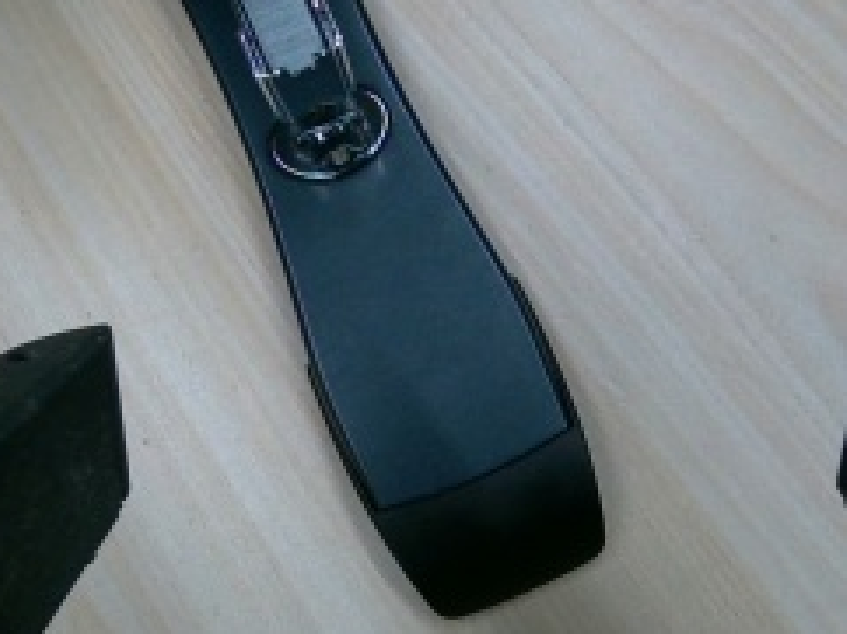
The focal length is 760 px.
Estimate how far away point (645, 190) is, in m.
0.178
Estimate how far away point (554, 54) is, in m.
0.190
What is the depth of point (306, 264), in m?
0.167
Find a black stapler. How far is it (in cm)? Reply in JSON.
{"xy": [439, 387], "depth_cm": 15.7}
